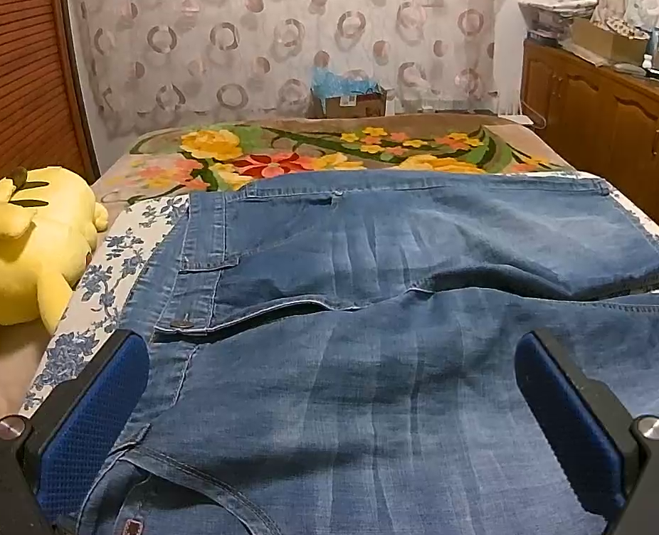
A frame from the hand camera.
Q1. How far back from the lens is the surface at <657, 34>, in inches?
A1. 51.4 in

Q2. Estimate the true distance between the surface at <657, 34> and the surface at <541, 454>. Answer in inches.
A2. 78.7 in

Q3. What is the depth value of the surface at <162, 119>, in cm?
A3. 198.7 cm

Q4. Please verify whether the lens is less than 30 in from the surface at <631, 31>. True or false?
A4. false

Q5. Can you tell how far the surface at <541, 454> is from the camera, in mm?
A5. 230 mm

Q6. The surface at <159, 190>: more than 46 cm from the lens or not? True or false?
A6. true

